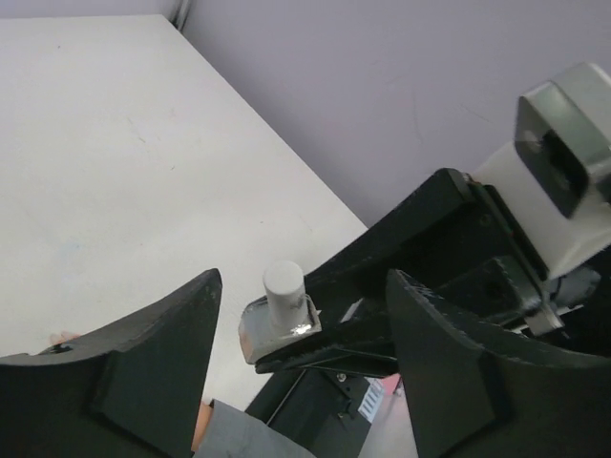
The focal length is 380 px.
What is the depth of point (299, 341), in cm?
17.5
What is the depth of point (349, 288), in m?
0.194
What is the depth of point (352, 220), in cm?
81.0
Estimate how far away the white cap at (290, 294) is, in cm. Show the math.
Actual size ≈ 1.5 cm
Edges: (268, 297), (305, 293)
Apparent size = sqrt((305 - 268)^2 + (297 - 293)^2) = 37 px
Depth = focal length * actual size / apparent size = 380 * 1.5 / 37 = 15.4 cm
